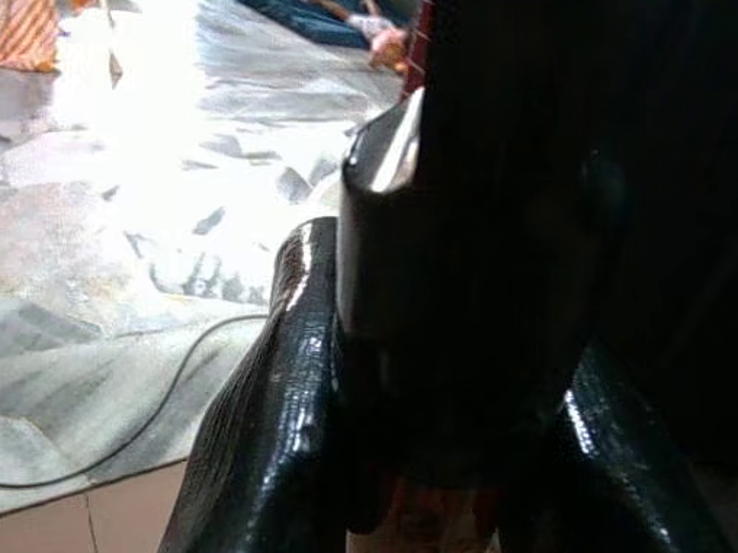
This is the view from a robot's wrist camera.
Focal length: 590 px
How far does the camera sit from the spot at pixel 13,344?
109 centimetres

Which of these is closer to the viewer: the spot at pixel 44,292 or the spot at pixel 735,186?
The spot at pixel 735,186

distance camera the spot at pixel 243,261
141 centimetres

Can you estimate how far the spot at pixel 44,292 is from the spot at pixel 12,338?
14 centimetres

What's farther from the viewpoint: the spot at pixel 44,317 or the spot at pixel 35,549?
The spot at pixel 44,317

